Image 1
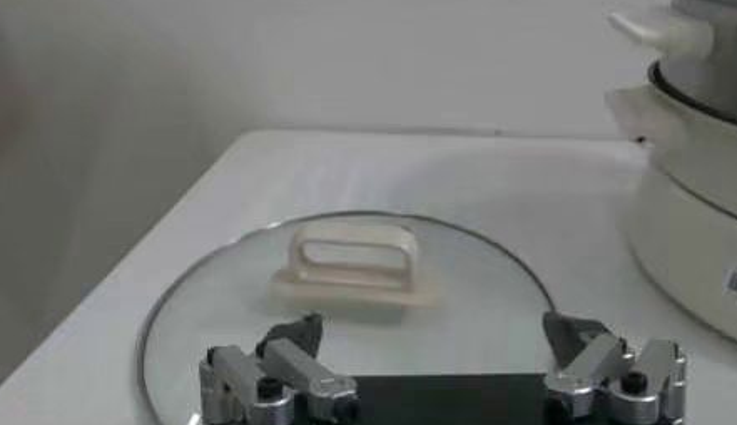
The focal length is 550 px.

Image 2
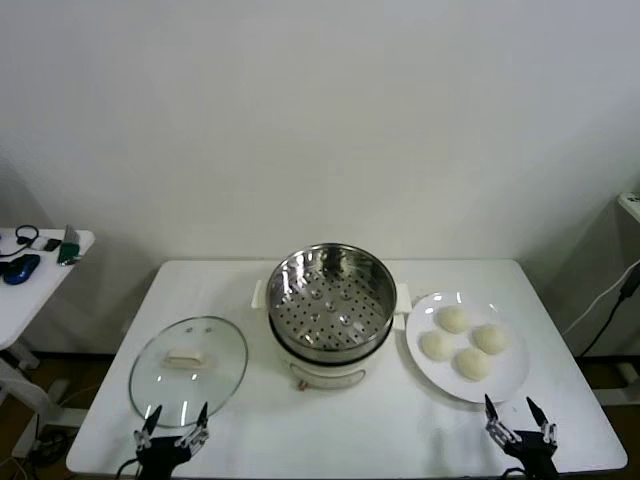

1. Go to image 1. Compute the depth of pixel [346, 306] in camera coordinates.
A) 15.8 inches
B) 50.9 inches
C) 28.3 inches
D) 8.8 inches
A) 15.8 inches
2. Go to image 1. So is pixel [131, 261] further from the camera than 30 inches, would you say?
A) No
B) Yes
A) No
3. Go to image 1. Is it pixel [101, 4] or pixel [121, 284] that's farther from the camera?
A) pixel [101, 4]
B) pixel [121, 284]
A) pixel [101, 4]
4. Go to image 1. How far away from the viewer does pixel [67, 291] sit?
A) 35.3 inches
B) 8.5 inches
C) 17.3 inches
A) 35.3 inches
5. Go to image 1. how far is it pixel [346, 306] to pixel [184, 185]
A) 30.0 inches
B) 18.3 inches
B) 18.3 inches
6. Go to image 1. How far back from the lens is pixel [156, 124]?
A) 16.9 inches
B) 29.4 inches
B) 29.4 inches
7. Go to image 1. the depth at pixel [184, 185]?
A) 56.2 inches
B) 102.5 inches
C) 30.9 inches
C) 30.9 inches
